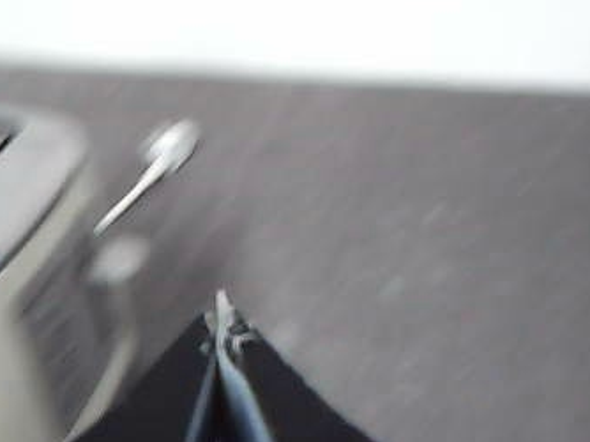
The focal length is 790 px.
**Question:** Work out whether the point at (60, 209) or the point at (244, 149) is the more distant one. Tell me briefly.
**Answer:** I'd go with the point at (244, 149).

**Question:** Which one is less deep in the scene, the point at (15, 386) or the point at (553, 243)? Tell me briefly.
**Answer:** The point at (15, 386) is closest.

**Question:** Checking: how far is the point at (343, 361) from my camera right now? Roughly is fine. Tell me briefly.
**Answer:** Somewhere near 54cm.

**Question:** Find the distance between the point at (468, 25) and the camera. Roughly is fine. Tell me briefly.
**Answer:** It's 76cm away.

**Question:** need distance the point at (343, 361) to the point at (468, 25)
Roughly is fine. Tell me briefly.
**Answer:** Best guess: 38cm.

